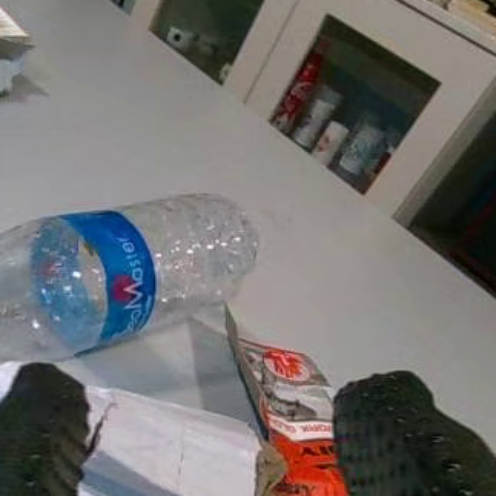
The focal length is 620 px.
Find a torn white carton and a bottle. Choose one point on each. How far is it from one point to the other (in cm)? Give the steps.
Torn white carton: pixel (188, 456), depth ~ 18.9 cm
Bottle: pixel (65, 286), depth ~ 21.2 cm
Gap in the image plane ~ 6.8 cm
Depth gap = 21.2 - 18.9 = 2.3 cm
Distance = sqrt(gap in the image plane**2 + depth gap**2) = sqrt(6.8**2 + 2.3**2) = 7.2 cm
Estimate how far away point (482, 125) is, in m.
0.965
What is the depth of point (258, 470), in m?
0.200
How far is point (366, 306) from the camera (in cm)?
40.9
